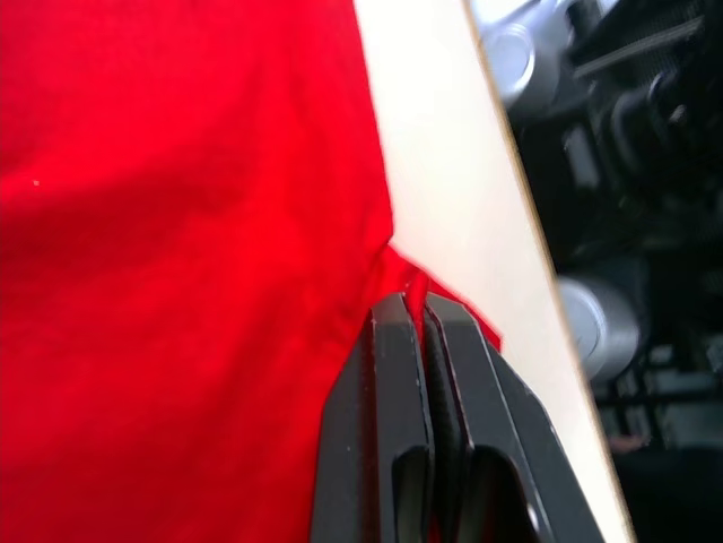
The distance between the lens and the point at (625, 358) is 33.9 centimetres.
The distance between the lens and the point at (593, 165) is 33.3 centimetres.
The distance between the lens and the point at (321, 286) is 10.7 centimetres.
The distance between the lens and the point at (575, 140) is 34.7 centimetres.
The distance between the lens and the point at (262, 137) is 12.2 centimetres.
